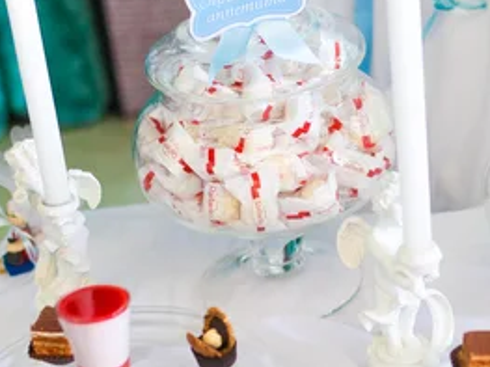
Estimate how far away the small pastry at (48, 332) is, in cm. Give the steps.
Edges: (50, 306), (50, 364)
Physical size ≈ 5.1 cm
Apparent size = 364 - 306 = 58 px
Focal length ≈ 1090 px
Distance = focal length * physical size / apparent size = 1090 * 5.1 / 58 = 95.8 cm
